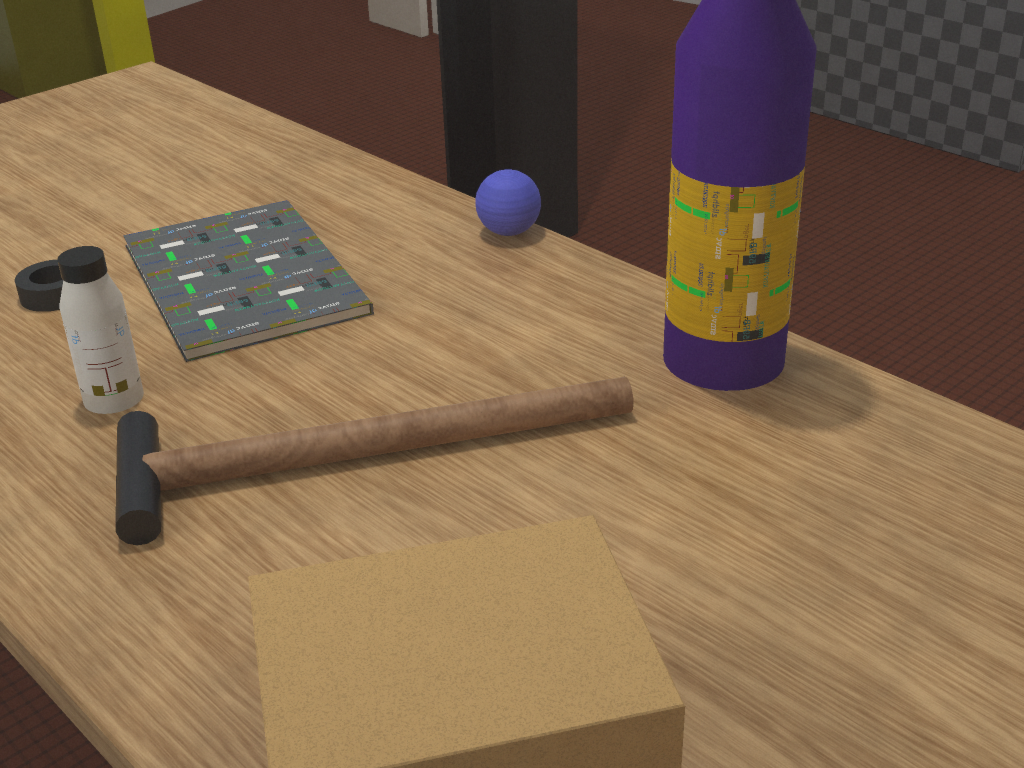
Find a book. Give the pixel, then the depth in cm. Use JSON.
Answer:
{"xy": [243, 279], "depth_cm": 104.3}

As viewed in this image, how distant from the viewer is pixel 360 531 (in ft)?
2.574

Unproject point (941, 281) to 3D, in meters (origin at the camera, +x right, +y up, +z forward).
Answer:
(0.878, 0.210, 2.628)

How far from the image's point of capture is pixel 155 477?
31.66 inches

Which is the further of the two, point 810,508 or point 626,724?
point 810,508

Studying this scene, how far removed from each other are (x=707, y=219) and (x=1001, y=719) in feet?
1.173

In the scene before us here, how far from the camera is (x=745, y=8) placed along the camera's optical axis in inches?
30.55

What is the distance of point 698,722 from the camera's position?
649mm

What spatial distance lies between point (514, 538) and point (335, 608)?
0.098 m

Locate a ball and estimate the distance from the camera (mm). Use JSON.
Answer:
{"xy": [508, 202], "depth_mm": 1082}

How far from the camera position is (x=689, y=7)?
4.252 meters

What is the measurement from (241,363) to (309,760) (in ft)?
1.543

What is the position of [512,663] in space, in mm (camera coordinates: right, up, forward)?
(0, -125, 575)

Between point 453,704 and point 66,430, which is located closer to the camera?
point 453,704

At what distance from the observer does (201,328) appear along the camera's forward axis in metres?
0.978

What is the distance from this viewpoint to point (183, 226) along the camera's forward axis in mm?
1130

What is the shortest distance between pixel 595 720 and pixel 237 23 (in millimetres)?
4045

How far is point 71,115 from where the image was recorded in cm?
139.9

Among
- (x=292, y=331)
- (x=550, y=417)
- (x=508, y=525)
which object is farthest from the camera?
(x=292, y=331)
